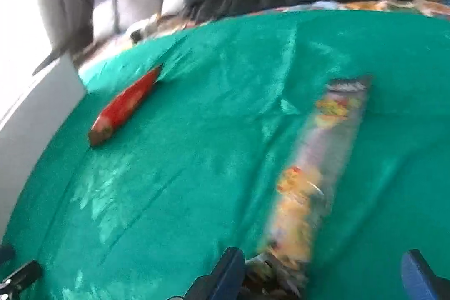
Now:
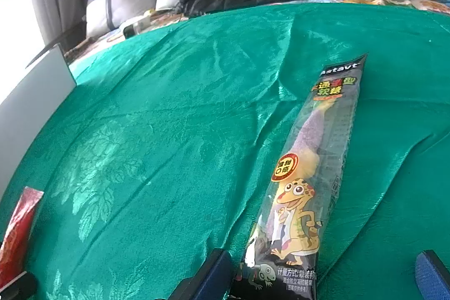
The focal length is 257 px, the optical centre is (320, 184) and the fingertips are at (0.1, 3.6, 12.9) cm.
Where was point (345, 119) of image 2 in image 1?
[345, 134]
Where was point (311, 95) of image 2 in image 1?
[316, 111]
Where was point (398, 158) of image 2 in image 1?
[393, 169]
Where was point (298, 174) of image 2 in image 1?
[301, 186]
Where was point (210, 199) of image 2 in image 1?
[221, 207]
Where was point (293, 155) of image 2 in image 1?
[297, 168]
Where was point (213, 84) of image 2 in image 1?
[222, 96]
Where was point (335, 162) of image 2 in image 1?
[333, 174]
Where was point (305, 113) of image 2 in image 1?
[308, 128]
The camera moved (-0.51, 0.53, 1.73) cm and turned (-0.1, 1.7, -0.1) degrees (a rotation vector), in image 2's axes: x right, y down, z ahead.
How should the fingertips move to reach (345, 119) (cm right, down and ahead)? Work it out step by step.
Match in image 1: (345, 134)
Lens distortion: small
With the camera's turn undone = (345, 134) rotated by (0.1, -1.7, 0.1) degrees = (337, 134)
Parallax in y = 134 - 119 = 15 px
Pixels from centre = 134 - 184 = -50 px
Depth = (focal length · move down - pixels from centre · move ahead) / parallax = (257 · 0.53 - (-50) · 1.73) / 15 = (136.21 - (-86.5)) / 15 = 222.71 / 15 = 14.8 cm
Right of the camera = (x - centre x) · depth / focal length = (345 - 320) · 14.8 / 257 = 1.4 cm
Down from the camera = (y - centre y) · depth / focal length = (119 - 184) · 14.8 / 257 = -3.7 cm
From the fingertips = (right, down, depth) - fingertips = (1.4, -3.7, 14.8) - (0.1, 3.6, 12.9) = (1.3, -7.3, 1.9) cm
Would closing now pinch that exact spot? no
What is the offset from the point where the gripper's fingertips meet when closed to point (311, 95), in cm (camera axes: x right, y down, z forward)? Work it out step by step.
Match in image 1: (316, 111)
Lens distortion: too large to triangulate
Depth ≈ 18.4 cm
Right of the camera ≈ -0.6 cm
Down from the camera ≈ -6.6 cm
From the fingertips = (right, down, depth) - fingertips = (-0.6, -6.6, 18.4) - (0.1, 3.6, 12.9) = (-0.7, -10.2, 5.5) cm
Would closing now pinch that exact spot? no
